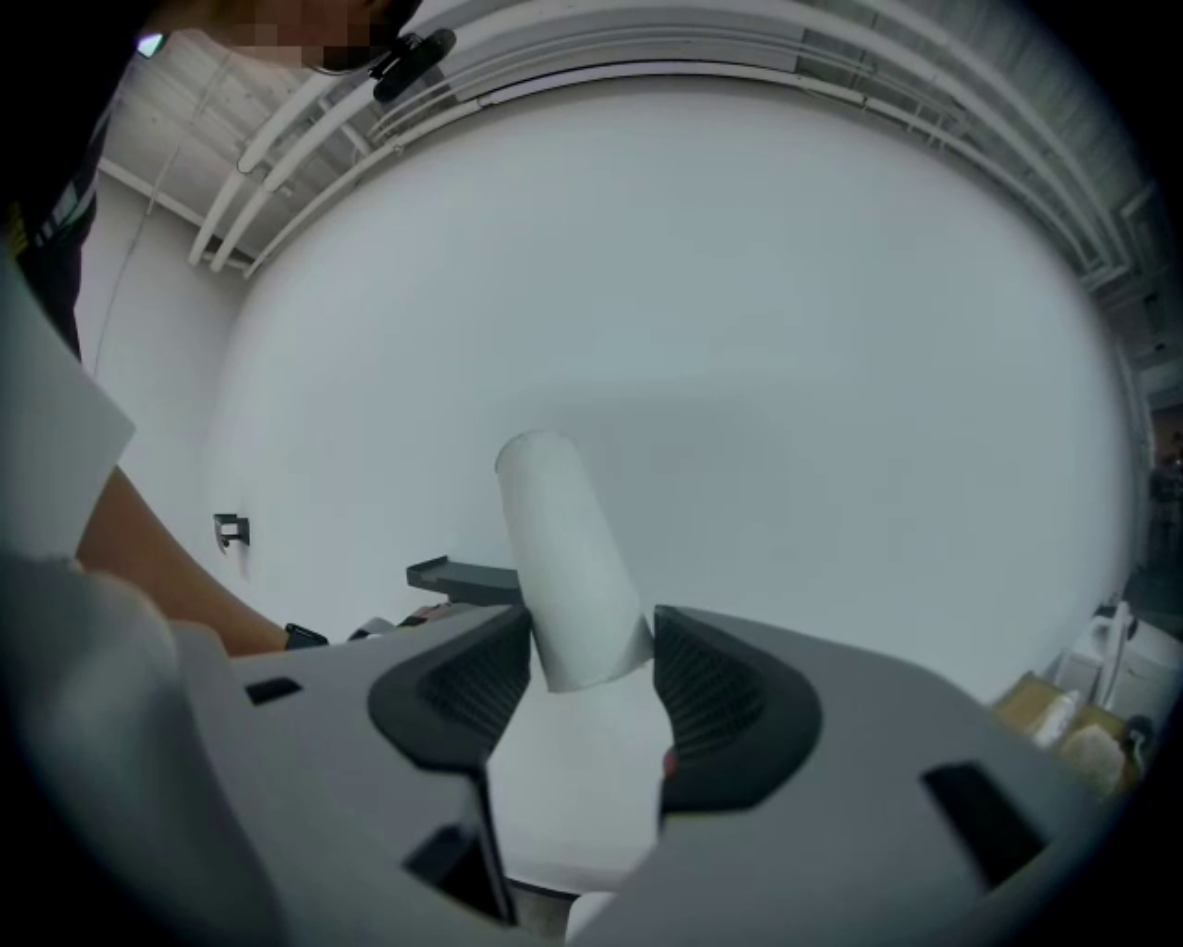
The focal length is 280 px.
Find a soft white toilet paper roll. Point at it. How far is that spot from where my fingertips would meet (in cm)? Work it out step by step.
Where the fingertips would meet: pixel (576, 598), depth: about 10.7 cm
Soft white toilet paper roll: pixel (594, 637), depth: about 9.4 cm
Forward = object depth - fingertip depth = 9.4 - 10.7 = -1.3 cm
Right of the fingertips: about 0.7 cm
Down from the fingertips: about 1.0 cm
Distance = sqrt(forward^2 + right^2 + down^2) = sqrt((-1.3)^2 + 0.7^2 + 1.0^2) = 1.8 cm
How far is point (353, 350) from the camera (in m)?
0.477
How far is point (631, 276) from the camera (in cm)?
37.7
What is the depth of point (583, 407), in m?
0.372
